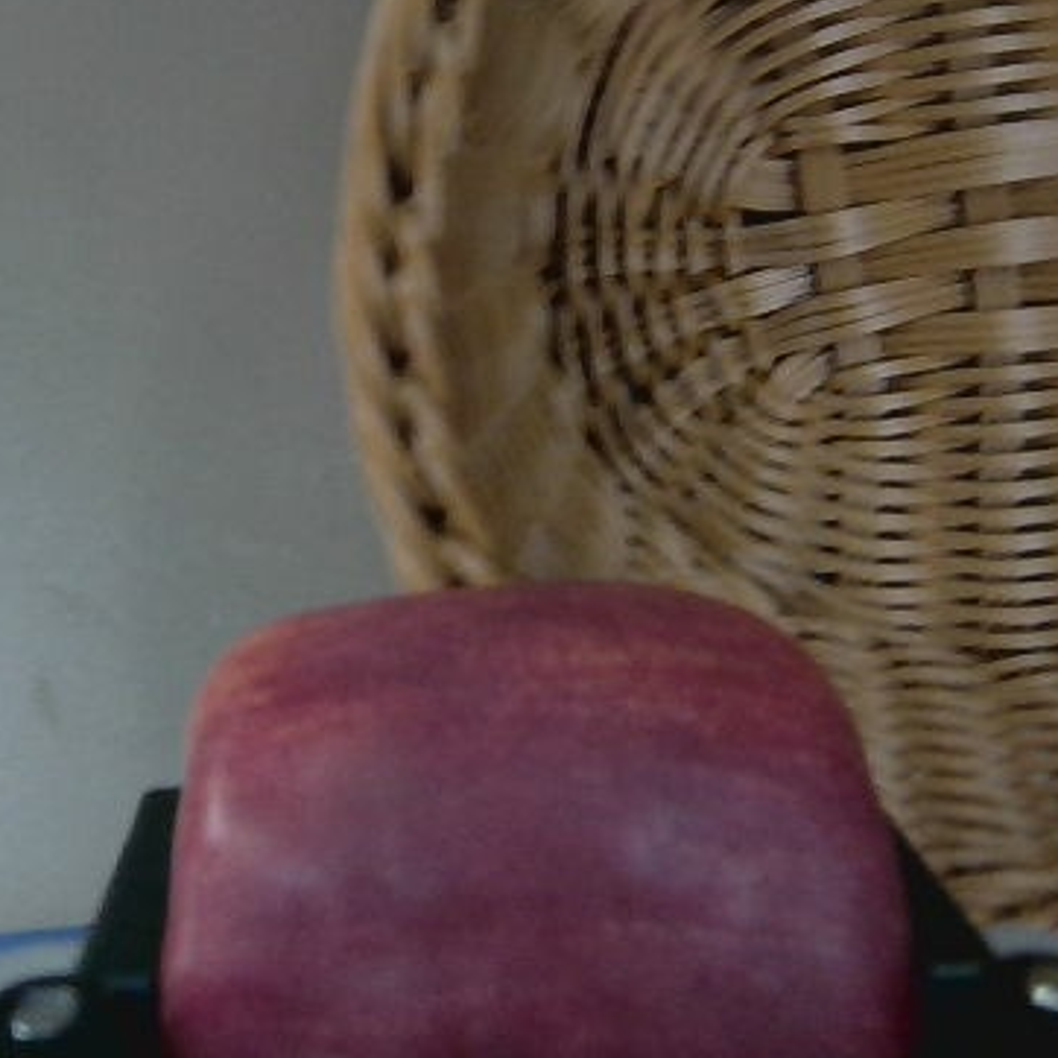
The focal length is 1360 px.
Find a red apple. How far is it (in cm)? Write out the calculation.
Position in the image: (533, 822)
Opposite edges: (179, 821), (884, 821)
Size in the image = 884 − 179 = 705 px
Physical size ≈ 6.4 cm
Distance from the camera = focal length × physical size ÷ size in the image = 1360 × 6.4 ÷ 705 = 12.3 cm
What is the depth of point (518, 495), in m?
0.246
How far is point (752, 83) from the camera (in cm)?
25.9
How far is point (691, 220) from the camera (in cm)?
26.4
